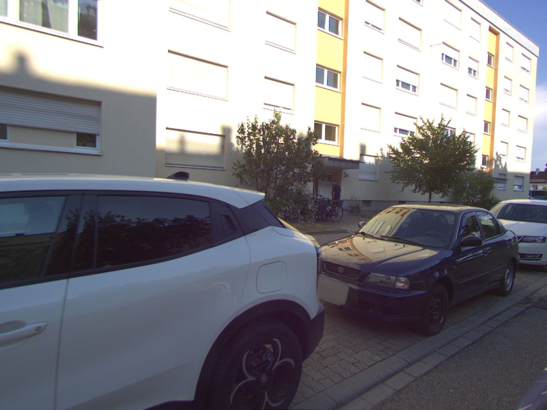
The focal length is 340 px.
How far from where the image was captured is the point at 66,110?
29.0ft

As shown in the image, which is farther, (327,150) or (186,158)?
(327,150)

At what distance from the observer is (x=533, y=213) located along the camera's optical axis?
9.06m

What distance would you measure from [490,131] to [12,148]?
32.1 meters

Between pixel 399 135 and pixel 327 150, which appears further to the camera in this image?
pixel 399 135

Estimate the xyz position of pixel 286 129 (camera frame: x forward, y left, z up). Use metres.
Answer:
(12.92, -0.51, 2.77)

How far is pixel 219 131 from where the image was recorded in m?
13.9

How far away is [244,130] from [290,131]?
1.74 metres

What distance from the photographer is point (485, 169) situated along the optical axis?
75.5 feet

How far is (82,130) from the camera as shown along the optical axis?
9.06 m

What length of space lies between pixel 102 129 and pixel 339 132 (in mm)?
12240

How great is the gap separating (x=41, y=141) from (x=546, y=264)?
11848mm

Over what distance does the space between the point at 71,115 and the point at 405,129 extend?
60.8 feet

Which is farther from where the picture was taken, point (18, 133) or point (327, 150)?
point (327, 150)

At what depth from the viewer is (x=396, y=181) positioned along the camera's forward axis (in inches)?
815

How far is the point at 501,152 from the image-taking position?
1133 inches

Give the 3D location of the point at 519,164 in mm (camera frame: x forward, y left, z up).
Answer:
(31198, -23162, 3700)

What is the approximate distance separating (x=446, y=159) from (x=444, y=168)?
83cm

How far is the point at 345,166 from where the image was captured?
17538mm

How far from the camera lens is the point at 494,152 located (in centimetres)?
2835

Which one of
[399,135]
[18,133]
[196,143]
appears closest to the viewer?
[18,133]

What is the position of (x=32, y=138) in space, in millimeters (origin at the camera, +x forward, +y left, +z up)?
(8866, 6167, 1629)

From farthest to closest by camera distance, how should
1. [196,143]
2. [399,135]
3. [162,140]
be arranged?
[399,135] → [196,143] → [162,140]
